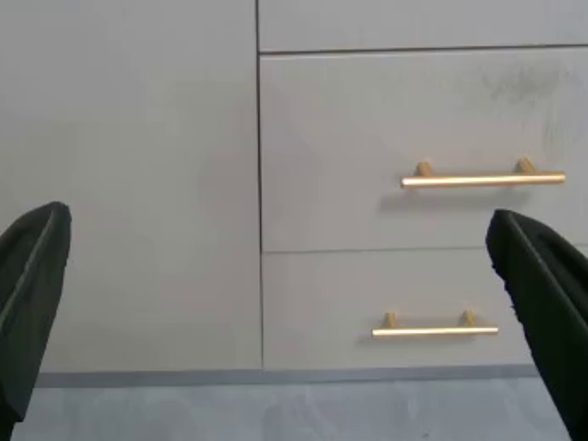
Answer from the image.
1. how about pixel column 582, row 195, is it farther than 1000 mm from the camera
no
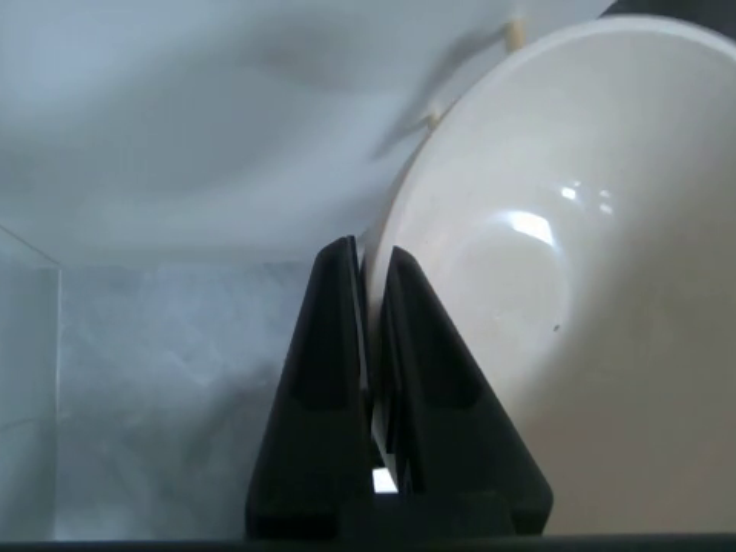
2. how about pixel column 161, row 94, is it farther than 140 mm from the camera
yes
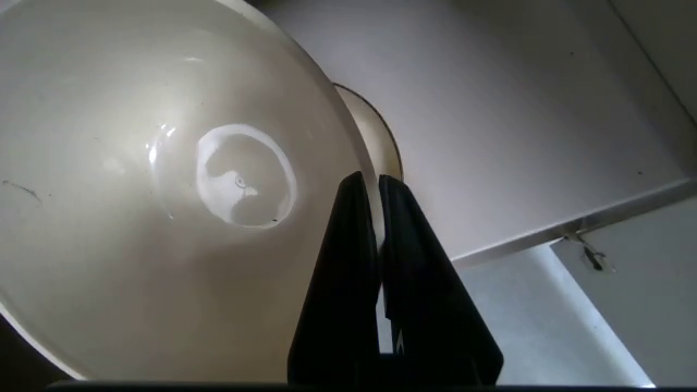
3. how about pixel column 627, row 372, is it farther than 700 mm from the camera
no
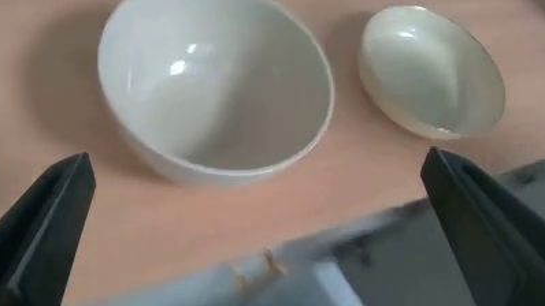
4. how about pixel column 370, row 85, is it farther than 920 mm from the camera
no
